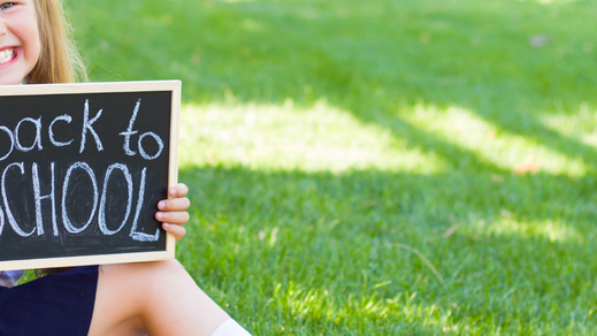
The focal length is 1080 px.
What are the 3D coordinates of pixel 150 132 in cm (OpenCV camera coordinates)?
(-34, -8, 247)

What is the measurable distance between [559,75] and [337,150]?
237 centimetres

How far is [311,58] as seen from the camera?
761cm

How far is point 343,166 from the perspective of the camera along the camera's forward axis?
16.8ft

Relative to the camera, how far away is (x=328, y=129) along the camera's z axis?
18.9 feet

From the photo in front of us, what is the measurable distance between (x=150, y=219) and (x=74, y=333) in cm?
31

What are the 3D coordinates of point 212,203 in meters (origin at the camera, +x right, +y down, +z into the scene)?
(-0.35, 0.14, 4.42)

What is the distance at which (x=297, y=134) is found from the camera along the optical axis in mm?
5642

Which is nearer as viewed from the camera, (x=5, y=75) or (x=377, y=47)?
(x=5, y=75)

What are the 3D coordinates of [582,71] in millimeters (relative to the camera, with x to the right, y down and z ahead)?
(1819, -620, 7278)

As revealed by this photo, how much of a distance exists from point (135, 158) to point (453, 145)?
3.33 metres

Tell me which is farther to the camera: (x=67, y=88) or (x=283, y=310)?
(x=283, y=310)

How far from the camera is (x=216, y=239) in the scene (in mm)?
3923

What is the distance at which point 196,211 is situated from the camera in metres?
4.29

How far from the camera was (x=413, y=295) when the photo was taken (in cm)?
355

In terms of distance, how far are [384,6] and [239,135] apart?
5.03 metres

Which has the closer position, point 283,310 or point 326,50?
point 283,310

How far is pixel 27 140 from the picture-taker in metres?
2.37

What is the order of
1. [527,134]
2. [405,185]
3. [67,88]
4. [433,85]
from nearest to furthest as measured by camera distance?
[67,88]
[405,185]
[527,134]
[433,85]

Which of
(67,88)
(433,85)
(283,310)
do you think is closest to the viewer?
(67,88)

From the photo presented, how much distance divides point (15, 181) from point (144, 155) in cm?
30

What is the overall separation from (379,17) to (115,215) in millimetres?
7307

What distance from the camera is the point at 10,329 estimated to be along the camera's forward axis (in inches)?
93.4
